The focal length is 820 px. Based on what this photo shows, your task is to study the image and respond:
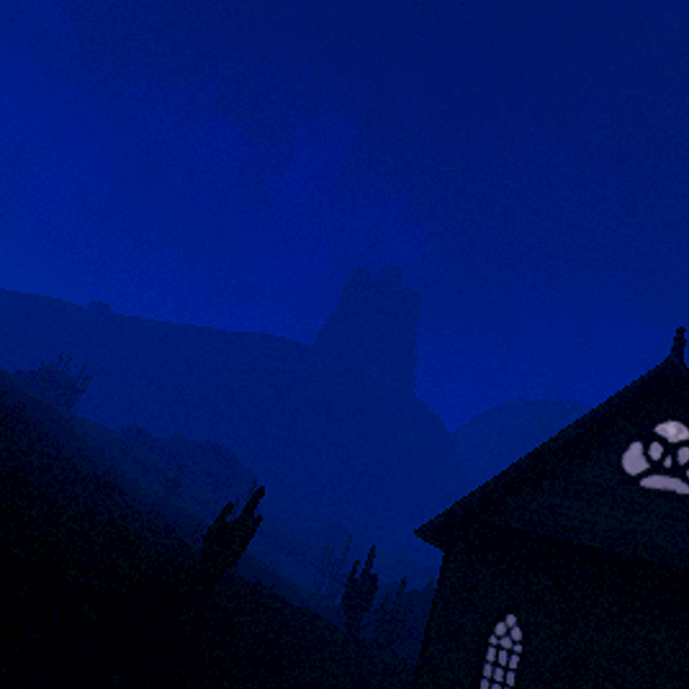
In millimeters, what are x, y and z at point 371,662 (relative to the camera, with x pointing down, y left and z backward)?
(10979, -998, -31133)

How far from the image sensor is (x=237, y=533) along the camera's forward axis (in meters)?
20.0

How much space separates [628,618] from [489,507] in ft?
13.6

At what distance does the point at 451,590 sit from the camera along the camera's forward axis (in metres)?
21.4

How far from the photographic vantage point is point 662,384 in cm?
2025

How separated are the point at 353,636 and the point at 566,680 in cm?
1636

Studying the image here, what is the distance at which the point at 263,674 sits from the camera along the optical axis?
884 inches

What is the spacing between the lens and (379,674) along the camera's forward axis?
99.4ft

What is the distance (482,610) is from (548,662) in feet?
6.34

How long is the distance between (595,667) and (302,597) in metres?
38.2

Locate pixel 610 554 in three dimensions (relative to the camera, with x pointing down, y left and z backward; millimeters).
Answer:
(4642, -6122, -19662)

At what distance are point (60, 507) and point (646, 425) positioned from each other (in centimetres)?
1567

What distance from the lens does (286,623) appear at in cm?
2819

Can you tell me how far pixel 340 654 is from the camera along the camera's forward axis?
2924 centimetres

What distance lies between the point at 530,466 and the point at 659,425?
3.25m

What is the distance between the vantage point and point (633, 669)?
18.6m

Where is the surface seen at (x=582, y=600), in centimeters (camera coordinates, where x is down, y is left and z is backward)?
(564, -543, -1966)

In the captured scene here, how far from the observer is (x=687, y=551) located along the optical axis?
1885 cm
